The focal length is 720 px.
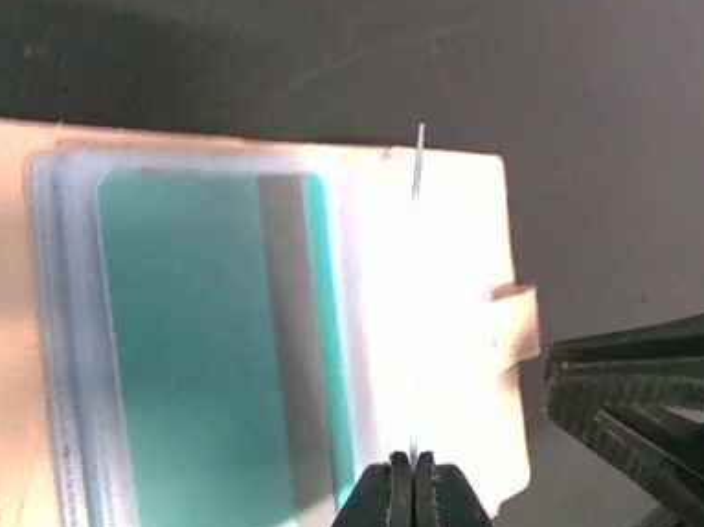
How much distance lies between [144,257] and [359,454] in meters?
0.070

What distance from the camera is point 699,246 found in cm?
37.2

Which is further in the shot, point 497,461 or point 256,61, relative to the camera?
point 497,461

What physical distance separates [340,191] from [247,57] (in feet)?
0.119

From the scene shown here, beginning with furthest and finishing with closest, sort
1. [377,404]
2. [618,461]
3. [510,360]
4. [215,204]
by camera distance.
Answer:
[510,360]
[618,461]
[377,404]
[215,204]

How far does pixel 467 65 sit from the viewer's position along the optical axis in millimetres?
219

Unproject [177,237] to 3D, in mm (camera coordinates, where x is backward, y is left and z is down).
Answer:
(-133, 31, -5)

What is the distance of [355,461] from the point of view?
165 millimetres

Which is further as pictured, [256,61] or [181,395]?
[256,61]

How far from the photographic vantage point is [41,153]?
12.1 cm

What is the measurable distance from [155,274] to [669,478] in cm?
15.0

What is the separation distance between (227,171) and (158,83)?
21mm

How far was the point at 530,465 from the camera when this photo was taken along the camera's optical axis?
0.770 ft

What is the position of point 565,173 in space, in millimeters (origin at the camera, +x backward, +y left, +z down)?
(-262, -79, -33)

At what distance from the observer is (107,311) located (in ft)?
0.404

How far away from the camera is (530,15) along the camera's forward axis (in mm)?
248

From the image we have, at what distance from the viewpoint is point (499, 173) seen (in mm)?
224

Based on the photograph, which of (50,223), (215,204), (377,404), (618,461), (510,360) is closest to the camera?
(50,223)

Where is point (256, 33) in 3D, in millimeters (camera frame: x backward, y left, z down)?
(-159, 21, -50)

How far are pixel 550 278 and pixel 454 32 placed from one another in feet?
0.301

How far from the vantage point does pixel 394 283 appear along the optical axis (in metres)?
0.181

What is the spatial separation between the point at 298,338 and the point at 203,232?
0.032m

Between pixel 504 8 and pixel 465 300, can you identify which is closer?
pixel 465 300
